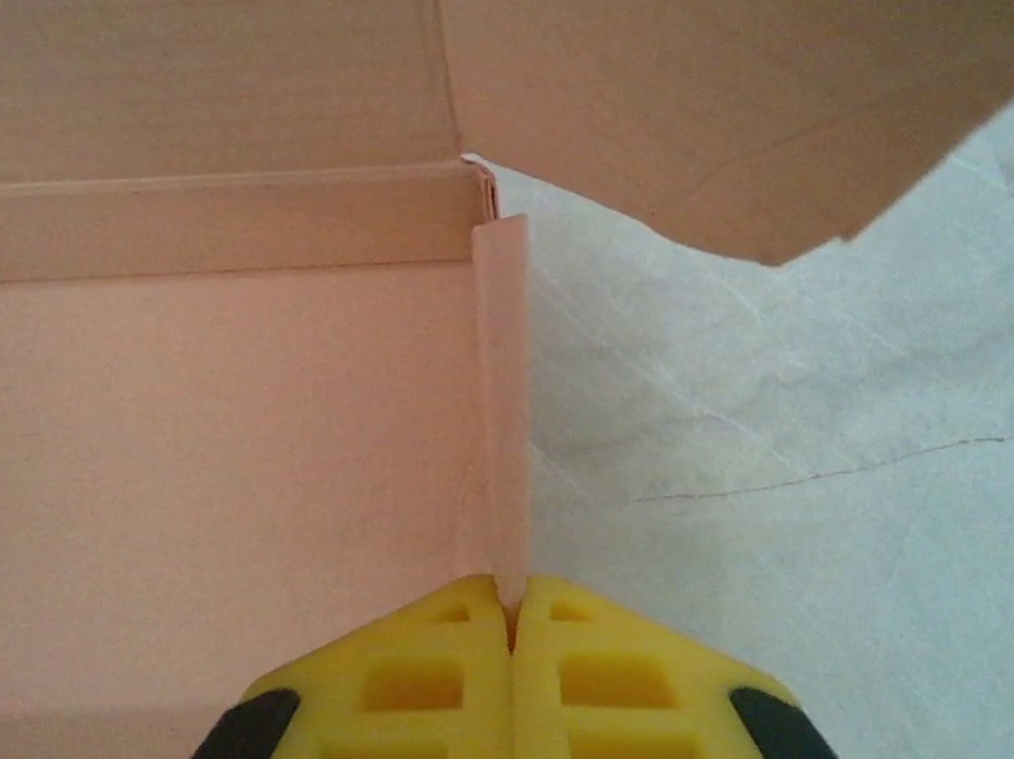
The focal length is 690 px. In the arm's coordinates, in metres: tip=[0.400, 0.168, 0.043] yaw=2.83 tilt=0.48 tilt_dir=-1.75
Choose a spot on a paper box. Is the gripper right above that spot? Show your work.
Paper box: at (239, 397)
Spot straight below the gripper: (522, 554)
Error right in the picture ≈ -0.052 m
Error up in the picture ≈ 0.030 m
Picture right, in the arm's axes = (cos(yaw), sin(yaw)) = (cos(2.83), sin(2.83)) = (-0.952, 0.307)
Picture up, in the arm's axes = (-sin(yaw), cos(yaw)) = (-0.307, -0.952)
Move = error right · picture right + error up · picture up = -0.052 · (-0.952, 0.307) + 0.030 · (-0.307, -0.952) = (0.040, -0.045) m
Target = tip + move = (0.400, 0.168) + (0.040, -0.045) = (0.440, 0.123) m
Distance to move = √(0.040² + (-0.045)²) = 0.060 m
Lined up (within 0.02 m)? 0.060 ≥ 0.02, so no
